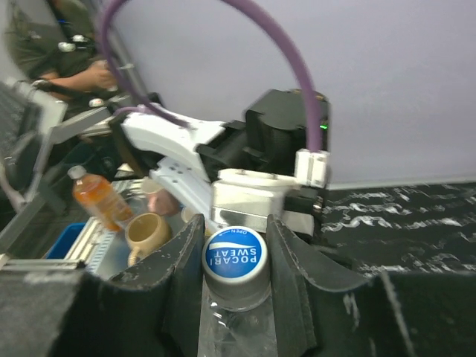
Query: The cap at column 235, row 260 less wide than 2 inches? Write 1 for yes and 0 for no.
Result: 1
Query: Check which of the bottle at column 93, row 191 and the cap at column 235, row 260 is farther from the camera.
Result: The bottle lies farther out.
